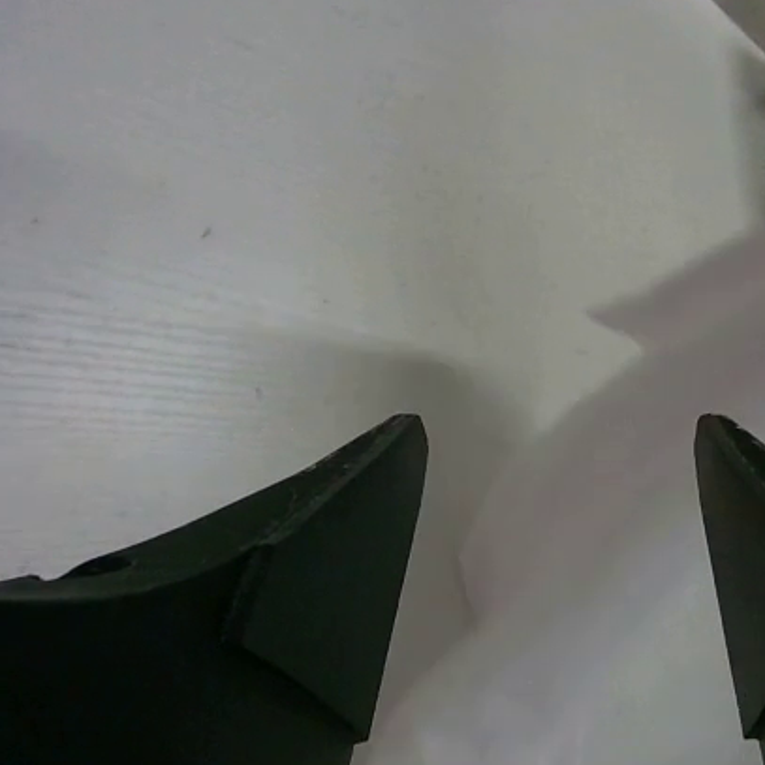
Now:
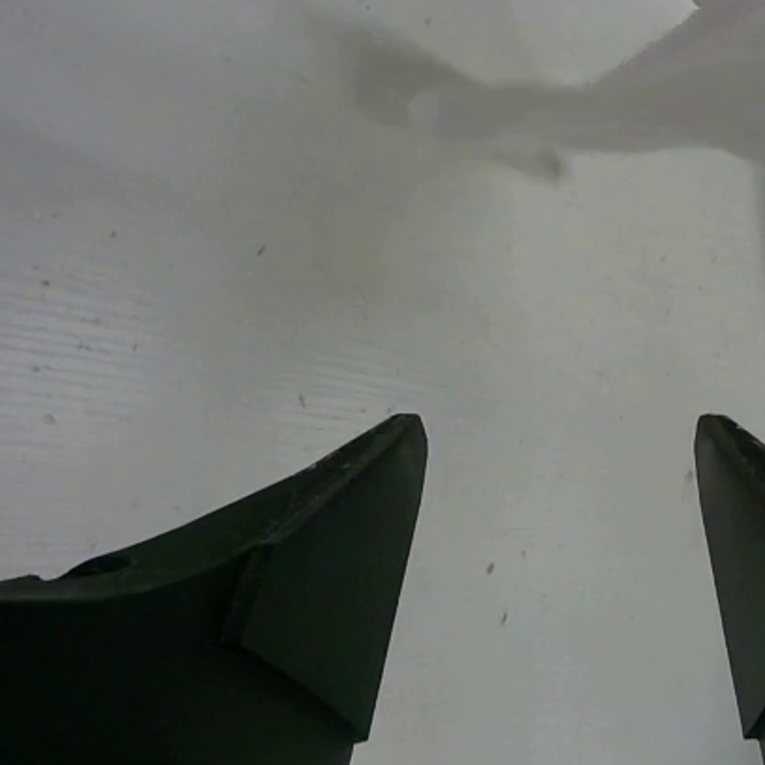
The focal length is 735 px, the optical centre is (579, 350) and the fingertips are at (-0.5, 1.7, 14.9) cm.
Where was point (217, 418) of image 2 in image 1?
[164, 415]
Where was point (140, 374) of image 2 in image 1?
[76, 372]
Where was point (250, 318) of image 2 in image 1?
[196, 307]
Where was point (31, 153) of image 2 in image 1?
out of view
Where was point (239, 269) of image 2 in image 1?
[180, 254]
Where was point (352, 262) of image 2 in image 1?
[306, 244]
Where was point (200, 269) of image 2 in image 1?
[136, 256]
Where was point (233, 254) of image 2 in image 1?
[172, 238]
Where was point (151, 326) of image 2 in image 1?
[85, 318]
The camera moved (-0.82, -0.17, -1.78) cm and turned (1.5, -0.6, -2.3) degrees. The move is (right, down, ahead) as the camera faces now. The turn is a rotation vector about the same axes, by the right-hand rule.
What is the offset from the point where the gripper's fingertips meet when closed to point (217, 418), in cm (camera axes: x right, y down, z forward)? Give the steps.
In image 1: (164, 415)
Lens distortion: small
Without the rotation = (164, 415) rotated by (-1.5, 0.6, 2.3) degrees = (170, 417)
Disparity in x = 170 - 217 = -47 px
Pixels from centre = 170 - 579 = -409 px
Depth = (focal length * move right - pixels from centre * move ahead) / disparity = (735 * (-0.82) - (-409) * (-1.78)) / (-47) = (-602.7 - 728.02) / (-47) = -1330.72 / (-47) = 28.3 cm
Right of the camera ~ -14.1 cm
Down from the camera ~ 2.6 cm
From the fingertips = (right, down, depth) - fingertips = (-14.1, 2.6, 28.3) - (-0.5, 1.7, 14.9) = (-13.6, 0.9, 13.4) cm
Would closing now pinch that exact spot? no
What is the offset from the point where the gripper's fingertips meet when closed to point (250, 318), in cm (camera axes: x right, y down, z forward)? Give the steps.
In image 1: (196, 307)
Lens distortion: small
Without the rotation = (196, 307) rotated by (-1.5, 0.6, 2.3) degrees = (208, 311)
Disparity in x = 208 - 250 = -42 px
Pixels from centre = 208 - 579 = -371 px
Depth = (focal length * move right - pixels from centre * move ahead) / disparity = (735 * (-0.82) - (-371) * (-1.78)) / (-42) = (-602.7 - 660.38) / (-42) = -1263.08 / (-42) = 30.1 cm
Right of the camera = (x - centre x) * depth / focal length = (250 - 579) * 30.1 / 735 = -13.5 cm
Down from the camera = (y - centre y) * depth / focal length = (318 - 350) * 30.1 / 735 = -1.3 cm
From the fingertips = (right, down, depth) - fingertips = (-13.5, -1.3, 30.1) - (-0.5, 1.7, 14.9) = (-13.0, -3.0, 15.2) cm
Would closing now pinch that exact spot? no
